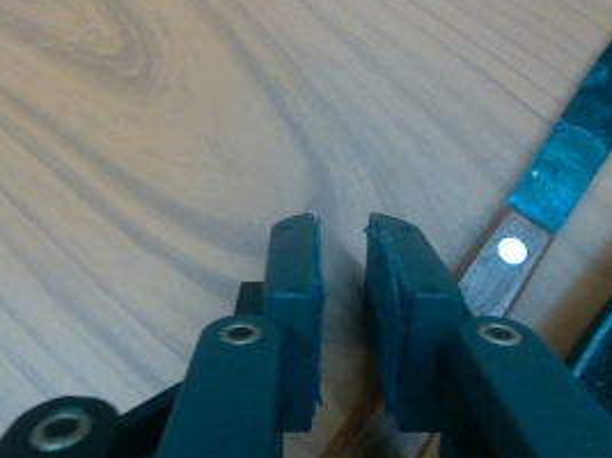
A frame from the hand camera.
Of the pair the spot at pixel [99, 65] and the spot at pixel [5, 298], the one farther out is the spot at pixel [99, 65].
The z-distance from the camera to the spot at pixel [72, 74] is 13.3 cm.
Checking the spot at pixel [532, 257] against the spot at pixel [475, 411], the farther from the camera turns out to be the spot at pixel [532, 257].
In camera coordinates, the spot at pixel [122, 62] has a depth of 13.3 cm.
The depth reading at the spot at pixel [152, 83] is 13.1 cm.
